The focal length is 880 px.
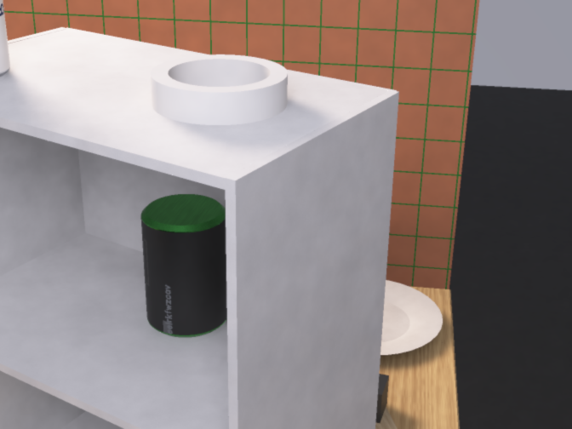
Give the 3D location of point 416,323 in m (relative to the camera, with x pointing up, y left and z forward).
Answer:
(-0.153, -0.182, 1.231)

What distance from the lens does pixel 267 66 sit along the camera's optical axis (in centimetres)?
67.3

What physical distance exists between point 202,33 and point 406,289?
0.509m

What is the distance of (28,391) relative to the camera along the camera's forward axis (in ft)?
3.132

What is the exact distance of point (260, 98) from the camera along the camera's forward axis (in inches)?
24.59

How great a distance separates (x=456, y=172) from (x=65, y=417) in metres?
0.733

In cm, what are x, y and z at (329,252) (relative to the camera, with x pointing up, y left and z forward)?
(-2.8, -3.3, 66.3)

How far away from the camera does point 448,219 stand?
146.2 centimetres

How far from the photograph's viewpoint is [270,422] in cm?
64.7

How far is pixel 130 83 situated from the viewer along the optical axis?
710 mm

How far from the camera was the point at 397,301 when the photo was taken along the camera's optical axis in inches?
50.70

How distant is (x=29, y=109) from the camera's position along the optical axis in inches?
25.49

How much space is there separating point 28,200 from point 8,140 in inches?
2.78

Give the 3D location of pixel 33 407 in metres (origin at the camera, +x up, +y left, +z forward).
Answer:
(-0.210, 0.275, 0.967)

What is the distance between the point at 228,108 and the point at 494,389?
2.138 metres

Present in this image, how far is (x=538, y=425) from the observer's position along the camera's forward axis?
7.948 feet
